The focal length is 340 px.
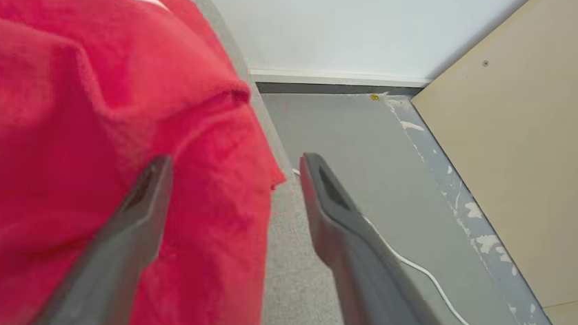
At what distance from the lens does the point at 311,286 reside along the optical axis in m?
0.204

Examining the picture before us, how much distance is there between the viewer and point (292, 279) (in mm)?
200

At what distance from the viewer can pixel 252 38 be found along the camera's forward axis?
57.1cm

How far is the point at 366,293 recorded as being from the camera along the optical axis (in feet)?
0.235

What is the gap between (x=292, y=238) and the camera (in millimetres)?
215

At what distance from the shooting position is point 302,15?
0.574 metres

